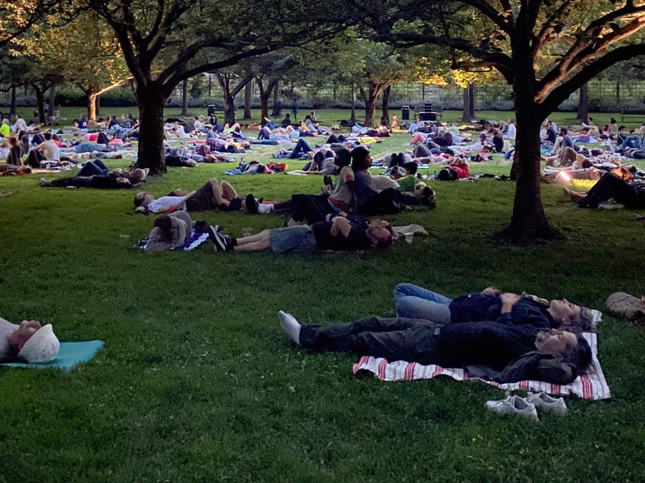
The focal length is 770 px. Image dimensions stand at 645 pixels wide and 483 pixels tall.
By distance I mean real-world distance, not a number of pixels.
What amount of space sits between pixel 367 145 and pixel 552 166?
32.9 feet

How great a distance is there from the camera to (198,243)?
36.8ft

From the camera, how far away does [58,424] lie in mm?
5117

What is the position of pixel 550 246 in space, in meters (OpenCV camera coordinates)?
(3.35, 0.08, 11.38)

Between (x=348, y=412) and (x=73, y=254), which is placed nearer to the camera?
(x=348, y=412)

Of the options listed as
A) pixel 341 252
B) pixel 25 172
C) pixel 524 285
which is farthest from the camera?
pixel 25 172

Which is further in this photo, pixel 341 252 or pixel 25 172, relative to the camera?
pixel 25 172

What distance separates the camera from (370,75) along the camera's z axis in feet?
136

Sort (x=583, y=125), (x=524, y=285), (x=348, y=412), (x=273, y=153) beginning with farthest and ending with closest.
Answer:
(x=583, y=125)
(x=273, y=153)
(x=524, y=285)
(x=348, y=412)

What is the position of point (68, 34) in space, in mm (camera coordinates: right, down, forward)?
(-7079, -5782, 21359)

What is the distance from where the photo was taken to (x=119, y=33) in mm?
17522

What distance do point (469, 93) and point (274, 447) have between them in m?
47.1

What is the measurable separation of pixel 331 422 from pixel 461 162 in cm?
1612

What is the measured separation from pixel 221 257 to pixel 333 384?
4.91m

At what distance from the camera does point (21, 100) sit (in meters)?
62.4

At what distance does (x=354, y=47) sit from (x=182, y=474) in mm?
23877

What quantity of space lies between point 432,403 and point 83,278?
540 cm

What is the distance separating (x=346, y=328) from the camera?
22.1 ft

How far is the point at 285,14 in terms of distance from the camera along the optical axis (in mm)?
13554

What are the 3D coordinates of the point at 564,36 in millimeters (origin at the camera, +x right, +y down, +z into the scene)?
(4426, -3755, 14158)

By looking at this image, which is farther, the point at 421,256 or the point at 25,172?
the point at 25,172

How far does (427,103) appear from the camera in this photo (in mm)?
57977

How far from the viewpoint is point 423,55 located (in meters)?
14.8
